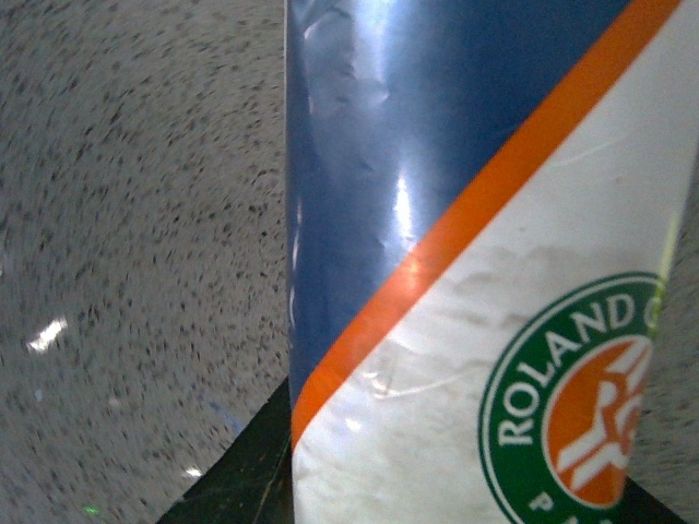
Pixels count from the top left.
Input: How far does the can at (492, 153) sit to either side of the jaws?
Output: 1.0cm to the right
